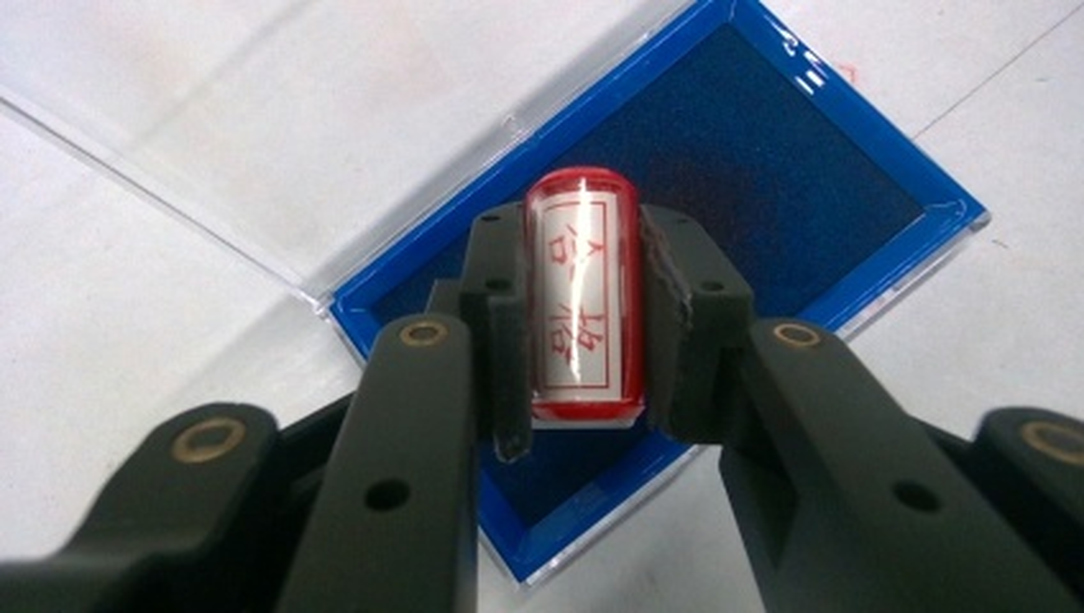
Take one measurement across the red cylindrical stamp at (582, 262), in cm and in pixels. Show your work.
True span ≈ 4.9 cm
Edges: (579, 167), (589, 425)
Apparent span = sqrt((589 - 579)^2 + (425 - 167)^2) = 258 px
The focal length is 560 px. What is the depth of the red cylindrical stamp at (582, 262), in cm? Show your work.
Distance = focal length * true span / apparent span = 560 * 4.9 / 258 = 10.6 cm
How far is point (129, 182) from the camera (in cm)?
17.4
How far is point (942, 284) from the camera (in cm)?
13.5
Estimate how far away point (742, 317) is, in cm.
8.2
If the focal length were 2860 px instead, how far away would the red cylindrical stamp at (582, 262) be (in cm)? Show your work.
Distance = focal length * true span / apparent span = 2860 * 4.9 / 258 = 54.3 cm
